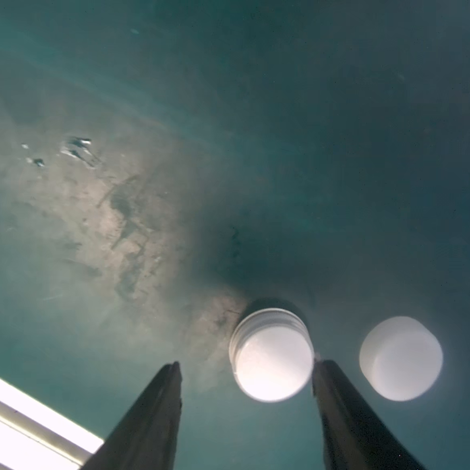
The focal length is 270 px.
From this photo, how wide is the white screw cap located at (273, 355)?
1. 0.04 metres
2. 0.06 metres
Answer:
1
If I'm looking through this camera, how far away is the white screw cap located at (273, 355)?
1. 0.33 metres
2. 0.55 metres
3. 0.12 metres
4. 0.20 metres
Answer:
3
